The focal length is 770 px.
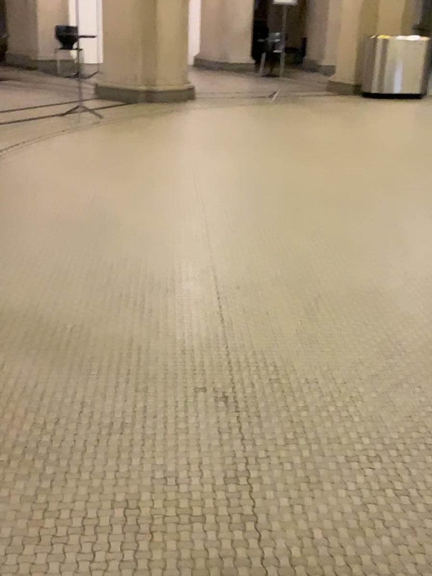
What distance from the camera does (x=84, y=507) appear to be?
2316 mm

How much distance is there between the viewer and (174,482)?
2462 millimetres

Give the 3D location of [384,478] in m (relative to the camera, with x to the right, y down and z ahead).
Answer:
(0.56, 0.63, 2.52)

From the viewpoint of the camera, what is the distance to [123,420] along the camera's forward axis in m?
2.80

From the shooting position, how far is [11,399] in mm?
2915

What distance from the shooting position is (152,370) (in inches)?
126

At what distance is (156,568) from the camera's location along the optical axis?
81.9 inches

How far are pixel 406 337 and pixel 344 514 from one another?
4.81 feet

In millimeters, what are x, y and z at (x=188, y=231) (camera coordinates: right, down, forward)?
(-172, -359, 4985)

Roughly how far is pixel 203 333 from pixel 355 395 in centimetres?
82

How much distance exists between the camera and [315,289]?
13.6 feet

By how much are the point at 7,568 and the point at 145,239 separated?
2.95m

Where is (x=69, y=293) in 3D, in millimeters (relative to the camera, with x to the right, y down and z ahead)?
(-743, 30, 3953)

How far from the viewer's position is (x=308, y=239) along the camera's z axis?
4.97m

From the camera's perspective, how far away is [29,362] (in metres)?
3.21
